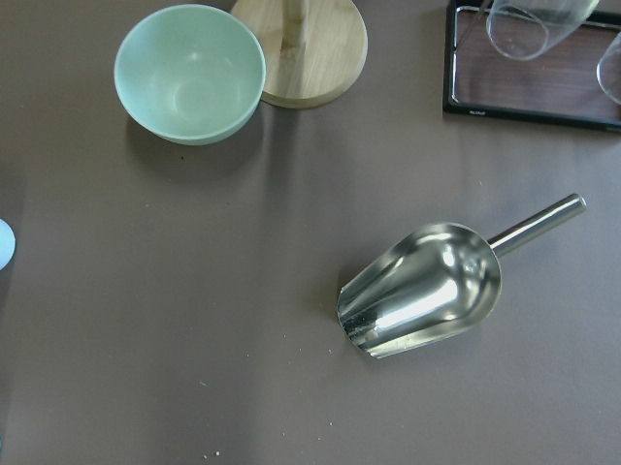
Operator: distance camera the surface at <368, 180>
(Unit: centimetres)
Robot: It's roughly 45.2 centimetres from the lens.
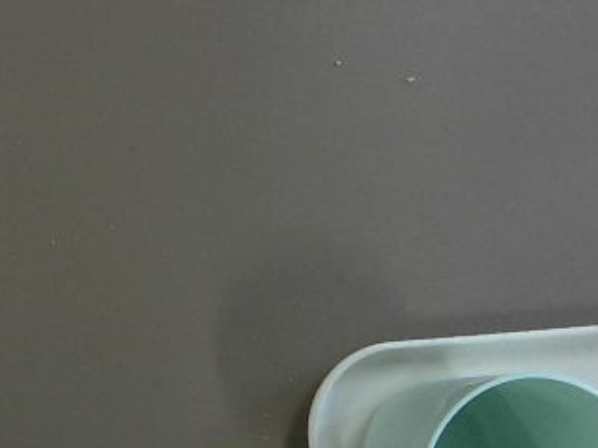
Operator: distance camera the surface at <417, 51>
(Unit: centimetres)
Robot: It's roughly 36.8 centimetres from the lens.
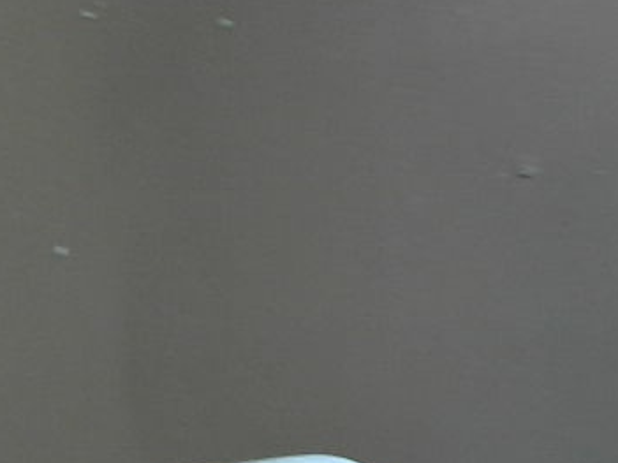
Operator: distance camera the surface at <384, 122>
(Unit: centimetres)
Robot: It's roughly 24.5 centimetres from the lens.
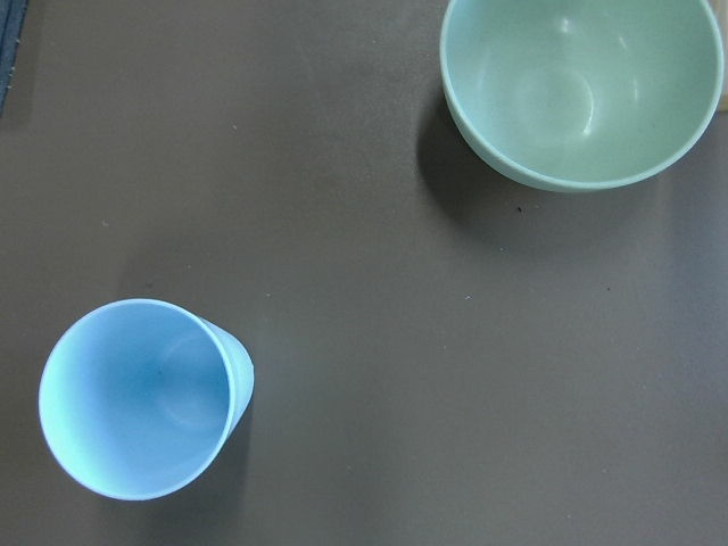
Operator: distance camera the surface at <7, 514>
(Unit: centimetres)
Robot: It's roughly 27.9 centimetres from the lens.
